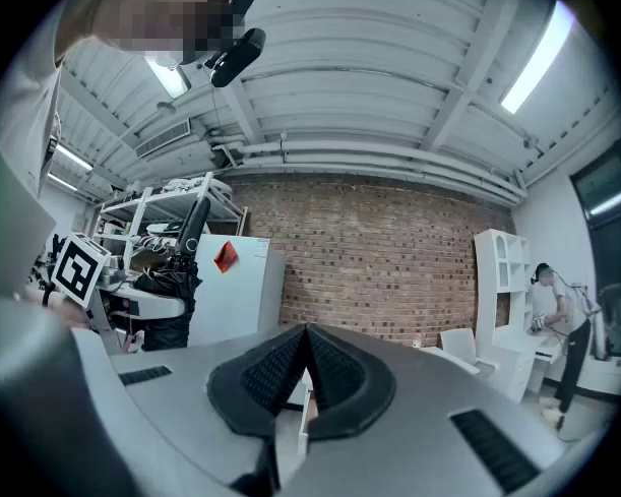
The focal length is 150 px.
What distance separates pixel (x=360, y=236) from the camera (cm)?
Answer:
148.0
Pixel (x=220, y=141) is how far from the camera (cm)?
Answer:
140.4
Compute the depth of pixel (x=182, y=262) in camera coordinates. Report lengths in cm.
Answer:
18.7
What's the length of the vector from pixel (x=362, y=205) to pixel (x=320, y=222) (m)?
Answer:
0.482
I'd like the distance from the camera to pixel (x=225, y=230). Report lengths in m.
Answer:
1.560
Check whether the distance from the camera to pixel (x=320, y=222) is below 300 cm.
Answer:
yep
